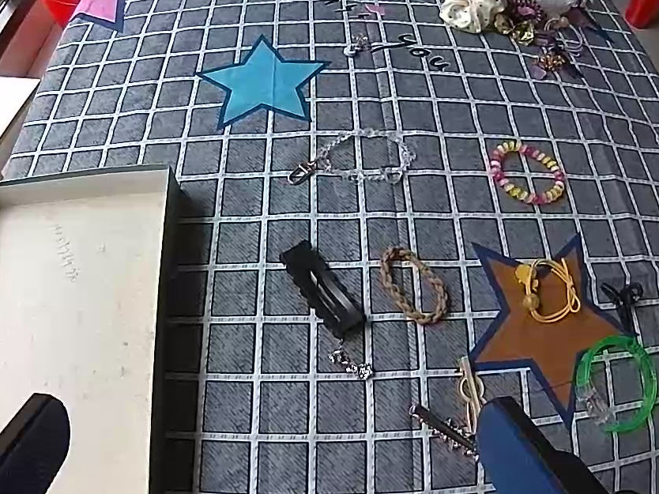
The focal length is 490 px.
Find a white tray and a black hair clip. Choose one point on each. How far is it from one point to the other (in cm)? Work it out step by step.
White tray: pixel (47, 297), depth ≈ 37.5 cm
Black hair clip: pixel (310, 272), depth ≈ 36.8 cm
Offset in the image plane ≈ 21.7 cm
Depth offset = 37.5 − 36.8 = 0.7 cm
Straight-line distance = √(offset in the image plane² + depth offset²) = √(21.7² + 0.7²) = 21.7 cm
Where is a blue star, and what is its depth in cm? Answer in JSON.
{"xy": [257, 83], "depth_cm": 46.8}
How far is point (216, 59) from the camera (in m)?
0.489
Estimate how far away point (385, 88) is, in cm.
44.9
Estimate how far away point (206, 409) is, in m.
0.332
